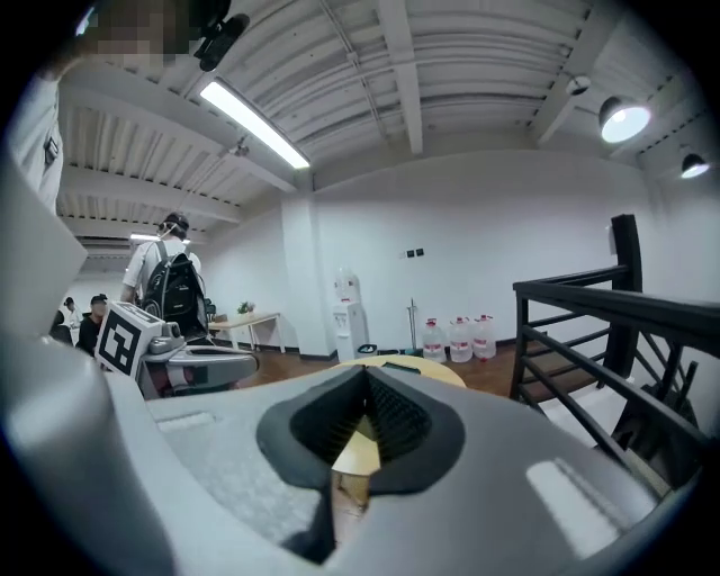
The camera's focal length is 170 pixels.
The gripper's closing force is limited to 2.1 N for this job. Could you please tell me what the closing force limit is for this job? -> 2.1 N
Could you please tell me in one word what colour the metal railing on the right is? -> Black
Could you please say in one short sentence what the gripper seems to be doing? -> The gripper is held over a round table with its jaws nearly closed, though the exact task is unclear.
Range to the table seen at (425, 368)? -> The depth of the table seen at (425, 368) is 62 cm.
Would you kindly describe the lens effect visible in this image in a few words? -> Wide fisheye distortion with dark corners
